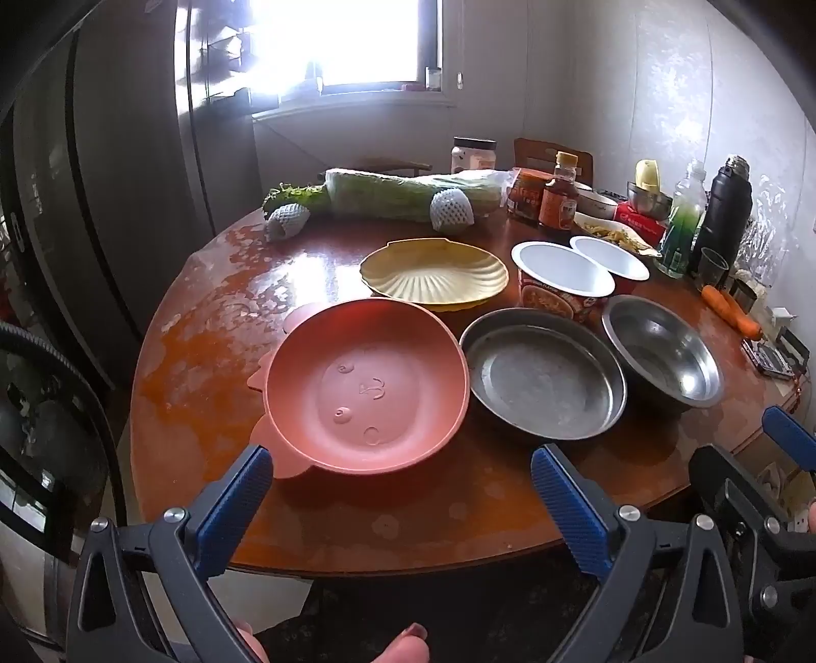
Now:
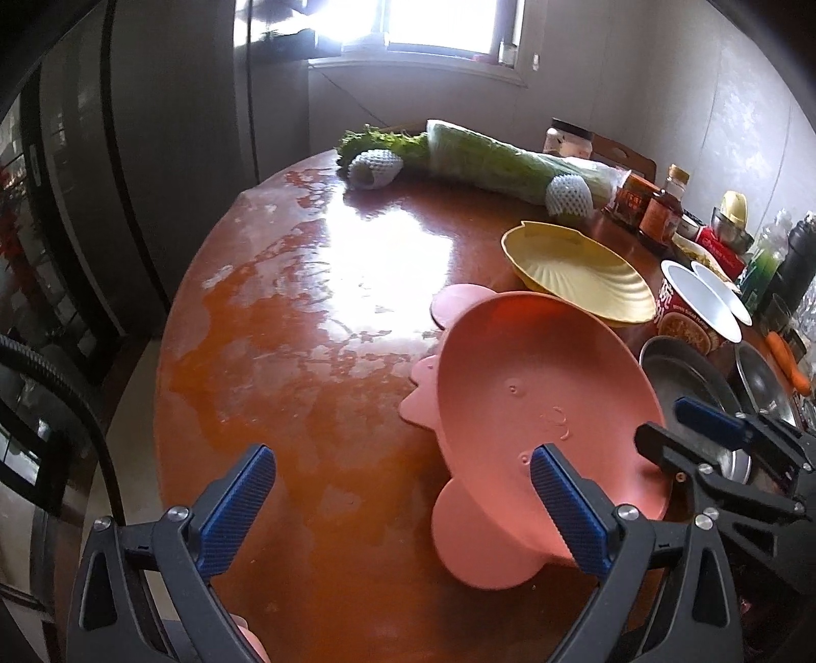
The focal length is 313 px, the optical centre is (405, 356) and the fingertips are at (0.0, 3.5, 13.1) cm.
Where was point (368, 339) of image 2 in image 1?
[255, 350]
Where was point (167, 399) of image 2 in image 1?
[137, 401]
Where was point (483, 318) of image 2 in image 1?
[321, 322]
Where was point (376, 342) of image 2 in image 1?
[260, 351]
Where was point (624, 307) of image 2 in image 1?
[482, 293]
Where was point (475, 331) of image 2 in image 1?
[313, 332]
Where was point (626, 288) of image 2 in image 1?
[487, 277]
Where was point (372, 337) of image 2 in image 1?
[258, 348]
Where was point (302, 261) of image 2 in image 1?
[224, 305]
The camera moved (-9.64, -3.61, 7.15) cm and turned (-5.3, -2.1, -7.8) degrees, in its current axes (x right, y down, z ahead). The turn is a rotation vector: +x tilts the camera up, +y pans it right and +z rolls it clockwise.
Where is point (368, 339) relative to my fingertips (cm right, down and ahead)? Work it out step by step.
Match in image 1: (255, 350)
Lens distortion: too large to triangulate
Estimated depth ≈ 18.4 cm
Right of the camera = (x - centre x) × depth / focal length = (368 - 405) × 18.4 / 313 = -2.2 cm
Down from the camera = (y - centre y) × depth / focal length = (339 - 356) × 18.4 / 313 = -1.0 cm
From the fingertips = (right, down, depth) - fingertips = (-2.2, -1.0, 18.4) - (0.0, 3.5, 13.1) = (-2.2, -4.5, 5.3) cm
If I closed now, would that point be between the fingertips? no
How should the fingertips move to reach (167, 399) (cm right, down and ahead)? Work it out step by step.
Match in image 1: (137, 401)
Lens distortion: too large to triangulate
Estimated depth ≈ 14.2 cm
Right of the camera ≈ -13.8 cm
Down from the camera ≈ 2.5 cm
From the fingertips = (right, down, depth) - fingertips = (-13.8, 2.5, 14.2) - (0.0, 3.5, 13.1) = (-13.8, -1.0, 1.1) cm
If I closed now, would that point be between the fingertips? no
